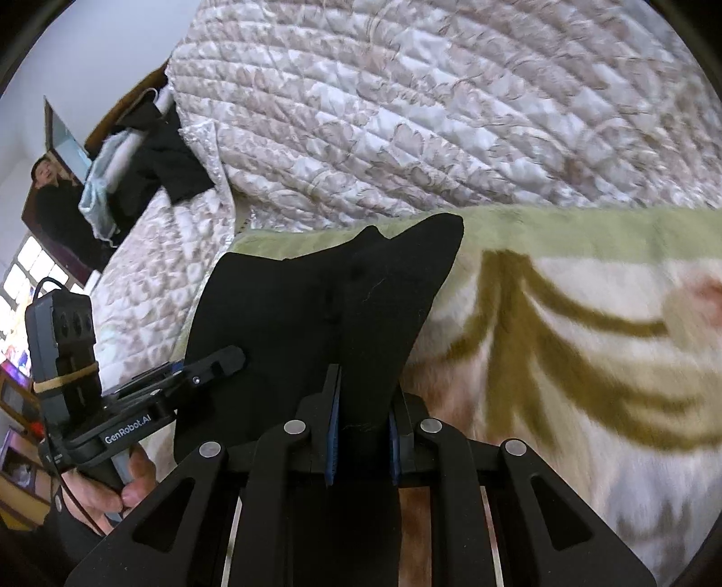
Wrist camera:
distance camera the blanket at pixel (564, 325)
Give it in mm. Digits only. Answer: 143
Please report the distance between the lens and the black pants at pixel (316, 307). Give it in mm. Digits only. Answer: 163
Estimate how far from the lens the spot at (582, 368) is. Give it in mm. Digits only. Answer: 124
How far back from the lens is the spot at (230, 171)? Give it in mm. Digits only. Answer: 352
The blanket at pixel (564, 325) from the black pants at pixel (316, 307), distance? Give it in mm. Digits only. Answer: 160
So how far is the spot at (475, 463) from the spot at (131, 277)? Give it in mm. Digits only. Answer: 440
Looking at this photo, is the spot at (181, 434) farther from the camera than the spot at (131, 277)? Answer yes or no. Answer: no
